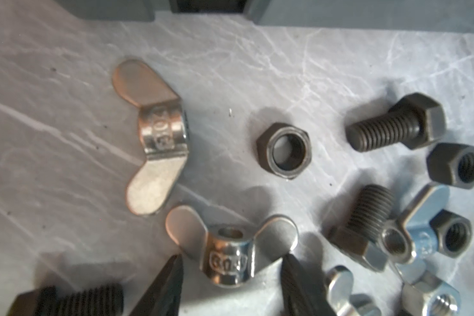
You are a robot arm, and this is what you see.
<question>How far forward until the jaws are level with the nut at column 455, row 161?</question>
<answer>2.9 centimeters</answer>
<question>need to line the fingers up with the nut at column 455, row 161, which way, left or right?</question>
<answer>right</answer>
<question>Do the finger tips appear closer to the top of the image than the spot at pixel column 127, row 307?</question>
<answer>yes</answer>
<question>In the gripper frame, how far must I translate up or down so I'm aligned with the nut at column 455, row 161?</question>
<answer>up 3.3 centimeters</answer>
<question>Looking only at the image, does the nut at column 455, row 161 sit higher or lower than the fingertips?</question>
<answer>higher</answer>
